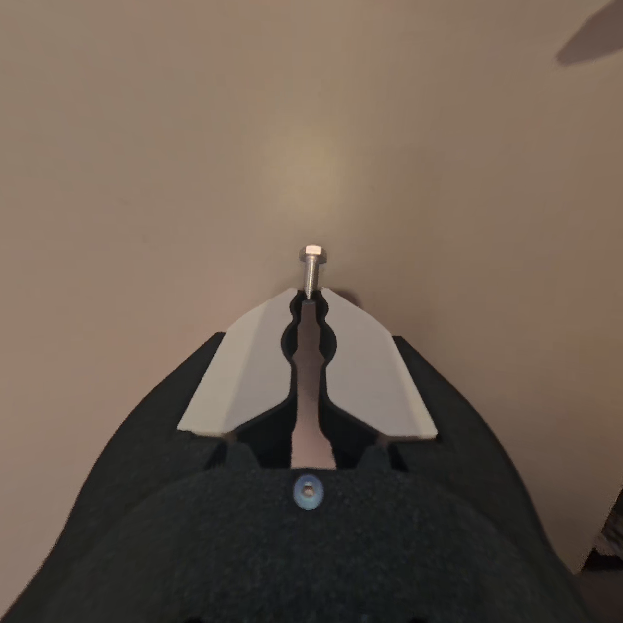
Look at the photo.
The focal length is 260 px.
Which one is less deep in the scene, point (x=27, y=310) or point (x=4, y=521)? Point (x=27, y=310)
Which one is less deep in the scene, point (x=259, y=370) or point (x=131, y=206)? Point (x=259, y=370)
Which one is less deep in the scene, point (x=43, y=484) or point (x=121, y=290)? Point (x=121, y=290)
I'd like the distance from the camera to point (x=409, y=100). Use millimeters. 137 millimeters
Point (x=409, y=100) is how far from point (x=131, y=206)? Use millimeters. 163 millimeters
